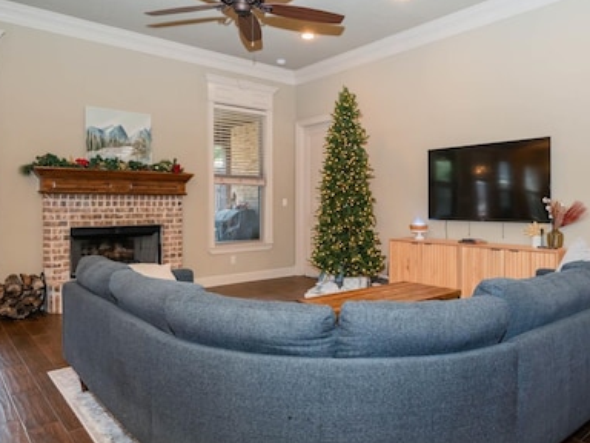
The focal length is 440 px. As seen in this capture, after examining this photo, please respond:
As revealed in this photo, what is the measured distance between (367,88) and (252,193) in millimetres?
2348

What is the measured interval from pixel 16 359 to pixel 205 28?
3836 millimetres

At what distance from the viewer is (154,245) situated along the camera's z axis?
5880mm

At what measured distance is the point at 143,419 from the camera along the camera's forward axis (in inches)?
76.4

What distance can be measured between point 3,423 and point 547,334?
282cm

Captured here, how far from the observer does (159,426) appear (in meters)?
1.82

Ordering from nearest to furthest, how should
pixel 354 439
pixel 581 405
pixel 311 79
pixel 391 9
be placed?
pixel 354 439 → pixel 581 405 → pixel 391 9 → pixel 311 79

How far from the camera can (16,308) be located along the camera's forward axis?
16.0 ft

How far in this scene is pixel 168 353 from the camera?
67.7 inches

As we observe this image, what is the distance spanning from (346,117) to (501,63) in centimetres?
192

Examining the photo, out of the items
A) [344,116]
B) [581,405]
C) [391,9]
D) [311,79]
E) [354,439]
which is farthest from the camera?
[311,79]

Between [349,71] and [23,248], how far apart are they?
449cm

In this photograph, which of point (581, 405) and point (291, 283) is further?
point (291, 283)

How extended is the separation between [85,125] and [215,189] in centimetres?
182

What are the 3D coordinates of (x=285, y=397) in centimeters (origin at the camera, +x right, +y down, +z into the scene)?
(-2, 56, 146)

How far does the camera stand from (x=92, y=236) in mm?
5463

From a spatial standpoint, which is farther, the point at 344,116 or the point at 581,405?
the point at 344,116

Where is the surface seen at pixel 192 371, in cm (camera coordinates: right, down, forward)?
(-34, 51, 162)

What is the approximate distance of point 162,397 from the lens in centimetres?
177

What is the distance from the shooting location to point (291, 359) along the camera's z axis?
4.85 ft

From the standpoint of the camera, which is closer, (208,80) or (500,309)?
(500,309)

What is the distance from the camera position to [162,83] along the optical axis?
5934mm

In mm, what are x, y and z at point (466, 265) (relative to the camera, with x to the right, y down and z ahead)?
(1763, 446, 4394)
